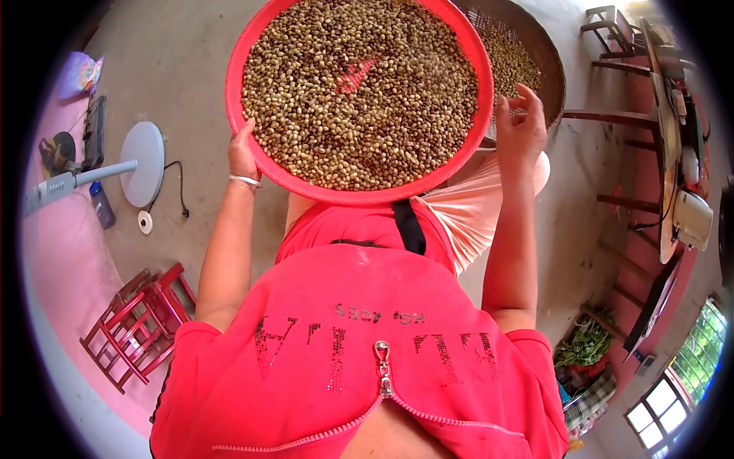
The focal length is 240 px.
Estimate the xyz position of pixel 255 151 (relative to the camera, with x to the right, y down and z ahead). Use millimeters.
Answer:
(-211, -142, 338)

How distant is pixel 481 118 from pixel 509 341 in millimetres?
383

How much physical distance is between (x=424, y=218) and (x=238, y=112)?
0.379m

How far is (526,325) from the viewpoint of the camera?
0.273 meters

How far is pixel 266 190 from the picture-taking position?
0.810 metres

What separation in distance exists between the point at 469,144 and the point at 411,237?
218mm

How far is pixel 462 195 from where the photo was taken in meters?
0.465

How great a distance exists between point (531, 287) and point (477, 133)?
0.288 meters

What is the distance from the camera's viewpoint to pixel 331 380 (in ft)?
0.403

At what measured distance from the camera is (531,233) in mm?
285

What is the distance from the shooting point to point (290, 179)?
366mm

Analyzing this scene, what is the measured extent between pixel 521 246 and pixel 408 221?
0.169m

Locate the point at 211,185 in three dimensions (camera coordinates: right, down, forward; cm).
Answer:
(-71.7, -21.4, 79.6)

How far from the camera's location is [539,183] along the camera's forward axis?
0.424m

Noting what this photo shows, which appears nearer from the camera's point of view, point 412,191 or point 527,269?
point 527,269

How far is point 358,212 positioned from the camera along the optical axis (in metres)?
0.356

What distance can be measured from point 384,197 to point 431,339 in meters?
0.259

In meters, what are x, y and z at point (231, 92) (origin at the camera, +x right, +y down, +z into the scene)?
(-0.255, -0.247, 0.287)

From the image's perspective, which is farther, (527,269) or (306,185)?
(306,185)

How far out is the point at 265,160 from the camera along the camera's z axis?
0.346m
